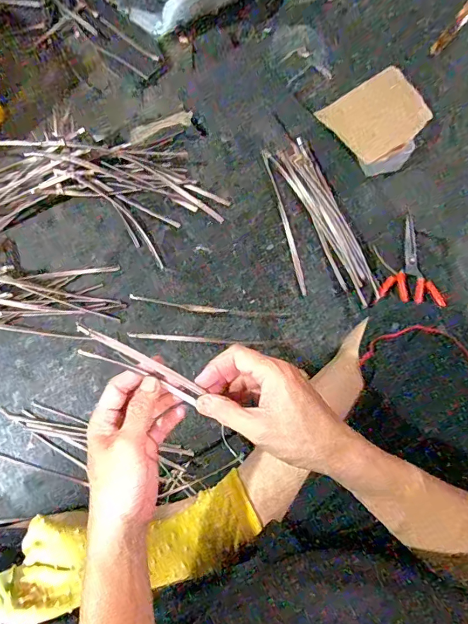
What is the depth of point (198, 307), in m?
0.611
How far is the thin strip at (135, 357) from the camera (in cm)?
36.9
